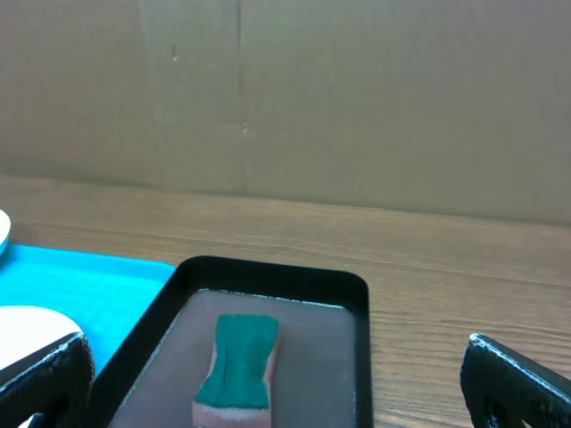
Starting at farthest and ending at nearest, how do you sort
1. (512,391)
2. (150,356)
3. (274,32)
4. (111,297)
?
(274,32) > (111,297) > (150,356) > (512,391)

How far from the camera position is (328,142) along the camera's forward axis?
588mm

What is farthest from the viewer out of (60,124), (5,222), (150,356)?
(60,124)

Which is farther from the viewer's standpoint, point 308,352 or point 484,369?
point 308,352

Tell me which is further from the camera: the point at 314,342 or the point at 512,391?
the point at 314,342

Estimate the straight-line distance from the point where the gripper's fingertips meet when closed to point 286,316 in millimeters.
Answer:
290

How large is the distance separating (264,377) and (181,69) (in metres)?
0.468

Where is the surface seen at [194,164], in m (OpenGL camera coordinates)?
(-0.154, 0.083, -0.647)

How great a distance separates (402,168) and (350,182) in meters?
0.081

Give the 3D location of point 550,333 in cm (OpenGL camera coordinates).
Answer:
(25.2, -11.4, -37.1)

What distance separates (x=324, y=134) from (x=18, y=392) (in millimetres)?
547

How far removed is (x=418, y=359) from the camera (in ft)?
1.102

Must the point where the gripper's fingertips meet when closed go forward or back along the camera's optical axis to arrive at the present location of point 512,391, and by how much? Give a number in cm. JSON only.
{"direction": "back", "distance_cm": 1.8}

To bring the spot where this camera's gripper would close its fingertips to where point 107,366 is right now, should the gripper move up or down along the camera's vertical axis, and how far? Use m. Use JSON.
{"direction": "down", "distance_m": 0.074}

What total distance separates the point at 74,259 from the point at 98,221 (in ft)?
0.397

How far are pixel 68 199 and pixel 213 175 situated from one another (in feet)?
0.796

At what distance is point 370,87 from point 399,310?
311 millimetres

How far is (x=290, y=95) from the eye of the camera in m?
0.565

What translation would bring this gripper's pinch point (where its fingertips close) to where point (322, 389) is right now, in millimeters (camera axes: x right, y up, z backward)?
(32, -103, -207)

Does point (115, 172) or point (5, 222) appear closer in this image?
point (5, 222)

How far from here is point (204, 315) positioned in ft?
1.231

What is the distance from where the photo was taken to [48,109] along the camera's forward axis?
2.161 feet

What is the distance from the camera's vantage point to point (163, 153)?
2.126 feet

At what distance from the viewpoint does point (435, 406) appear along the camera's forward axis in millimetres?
294

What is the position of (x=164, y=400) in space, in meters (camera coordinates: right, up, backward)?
(-0.091, -0.141, -0.288)

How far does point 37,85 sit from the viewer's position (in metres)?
0.639

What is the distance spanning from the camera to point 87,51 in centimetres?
59.1
